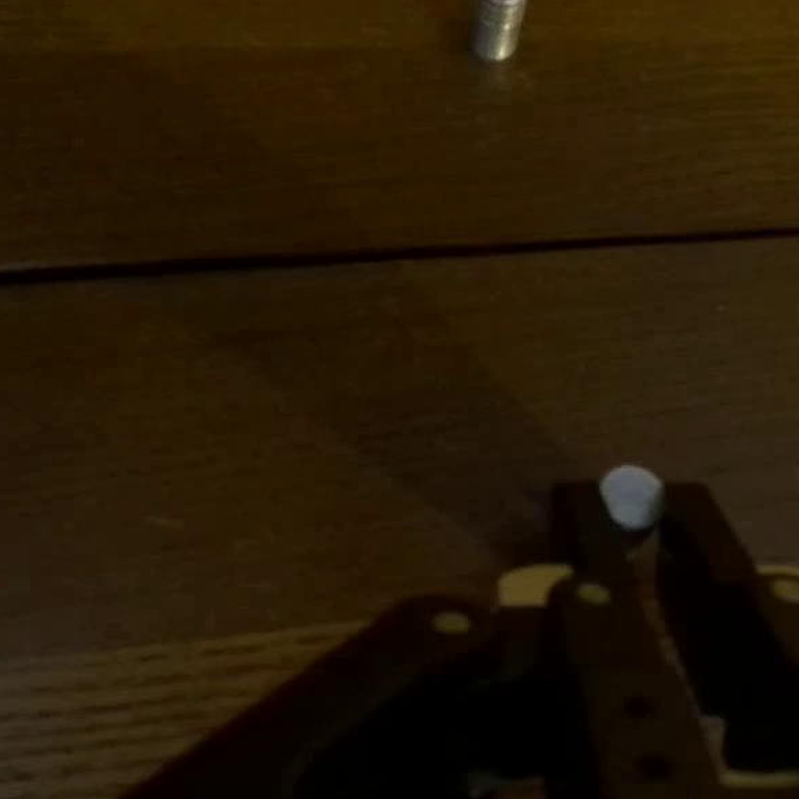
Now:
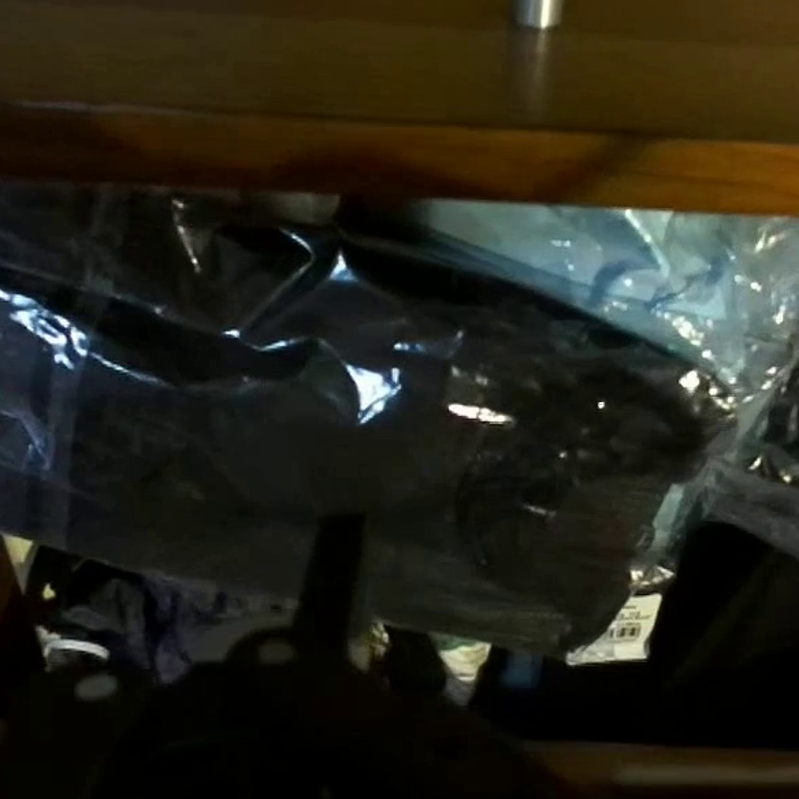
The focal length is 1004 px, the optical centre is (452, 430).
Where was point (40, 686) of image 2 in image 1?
on the gripper
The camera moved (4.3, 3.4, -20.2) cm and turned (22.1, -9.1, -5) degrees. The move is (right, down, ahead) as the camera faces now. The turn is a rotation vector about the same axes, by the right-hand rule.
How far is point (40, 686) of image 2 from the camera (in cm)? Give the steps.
Same point in image 1: it moves with the camera, so can't triangulate
Estimated depth ≈ 10.8 cm
